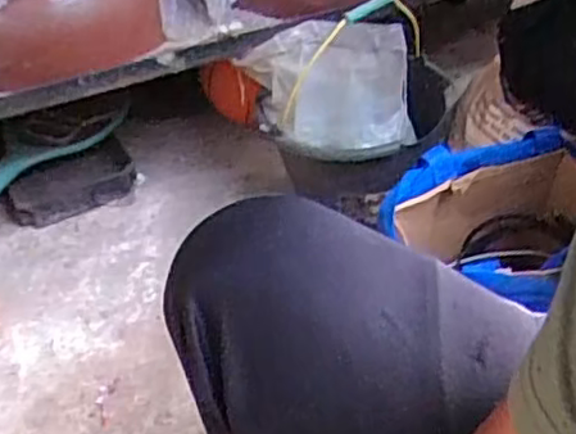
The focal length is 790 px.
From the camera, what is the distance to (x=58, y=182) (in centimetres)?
126.5

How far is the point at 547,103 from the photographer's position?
0.994 m

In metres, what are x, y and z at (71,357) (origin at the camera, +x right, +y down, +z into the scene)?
(-0.279, 0.181, 1.030)

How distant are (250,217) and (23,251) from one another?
79.5cm

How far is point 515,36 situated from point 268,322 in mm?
676

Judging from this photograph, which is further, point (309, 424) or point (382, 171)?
point (382, 171)

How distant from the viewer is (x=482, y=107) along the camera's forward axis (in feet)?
3.476

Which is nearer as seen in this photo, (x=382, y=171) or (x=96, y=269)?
(x=382, y=171)

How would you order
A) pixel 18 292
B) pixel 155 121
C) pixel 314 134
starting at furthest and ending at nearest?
pixel 155 121
pixel 18 292
pixel 314 134

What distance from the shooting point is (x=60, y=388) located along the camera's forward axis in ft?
3.262

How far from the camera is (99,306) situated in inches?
43.08

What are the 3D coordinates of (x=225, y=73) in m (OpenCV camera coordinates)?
(-0.089, -0.204, 1.125)

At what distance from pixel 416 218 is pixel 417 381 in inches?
17.79

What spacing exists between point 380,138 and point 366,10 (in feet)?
0.519

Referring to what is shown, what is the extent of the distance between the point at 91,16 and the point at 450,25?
494 mm

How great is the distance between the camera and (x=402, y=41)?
3.042 feet

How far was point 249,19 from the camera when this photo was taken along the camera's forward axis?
3.407 ft

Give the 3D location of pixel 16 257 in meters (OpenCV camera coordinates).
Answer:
(-0.405, 0.060, 1.189)

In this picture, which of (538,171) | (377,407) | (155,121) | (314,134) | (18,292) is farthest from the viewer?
(155,121)

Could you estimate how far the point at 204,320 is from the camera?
46.9cm

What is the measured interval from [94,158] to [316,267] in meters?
0.889

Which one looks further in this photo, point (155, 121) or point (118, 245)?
point (155, 121)

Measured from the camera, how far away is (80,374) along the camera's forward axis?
3.312 feet
